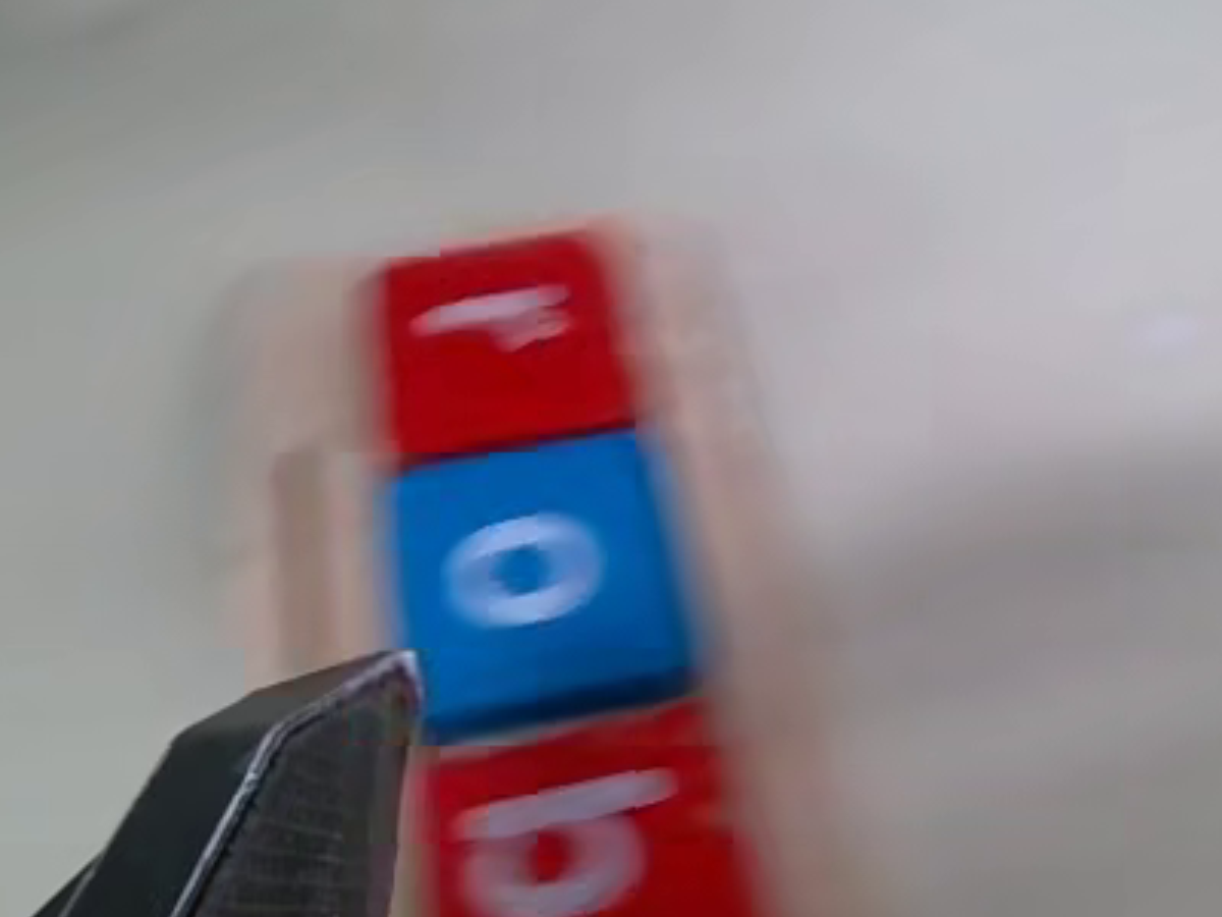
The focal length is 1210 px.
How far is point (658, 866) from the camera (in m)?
0.118
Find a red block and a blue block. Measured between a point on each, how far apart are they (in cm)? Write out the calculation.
Red block: at (594, 887), depth ≈ 11.7 cm
Blue block: at (539, 600), depth ≈ 13.2 cm
Gap in the image plane ≈ 2.9 cm
Depth gap = 13.2 − 11.7 = 1.5 cm
Total distance = √(gap in the image plane² + depth gap²) = √(2.9² + 1.5²) = 3.3 cm
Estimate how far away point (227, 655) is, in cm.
13.3
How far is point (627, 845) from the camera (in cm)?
11.9
